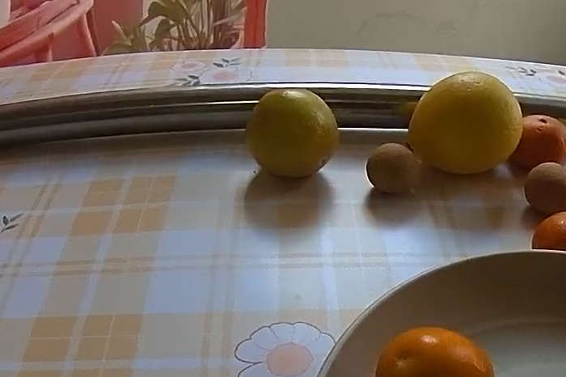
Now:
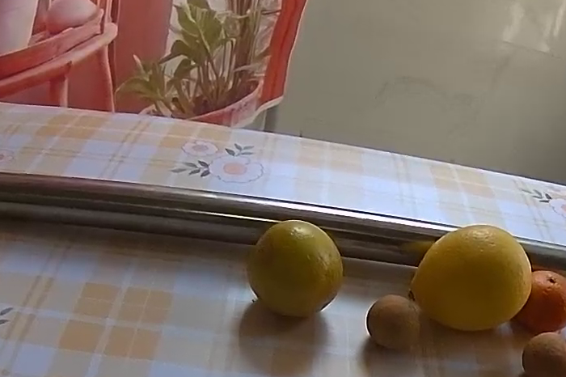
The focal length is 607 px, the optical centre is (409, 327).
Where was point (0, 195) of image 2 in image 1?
[0, 124]
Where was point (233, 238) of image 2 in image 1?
[230, 124]
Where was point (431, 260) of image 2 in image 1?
[422, 106]
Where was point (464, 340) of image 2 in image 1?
[466, 184]
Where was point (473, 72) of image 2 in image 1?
out of view
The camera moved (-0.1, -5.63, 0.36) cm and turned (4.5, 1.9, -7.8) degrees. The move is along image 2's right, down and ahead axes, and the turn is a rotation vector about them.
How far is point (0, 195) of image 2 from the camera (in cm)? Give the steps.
Same point in image 1: (0, 124)
Lens distortion: too large to triangulate
Depth ≈ 29.0 cm
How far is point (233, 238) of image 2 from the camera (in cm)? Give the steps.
Same point in image 1: (230, 124)
Lens distortion: too large to triangulate
Depth ≈ 33.0 cm
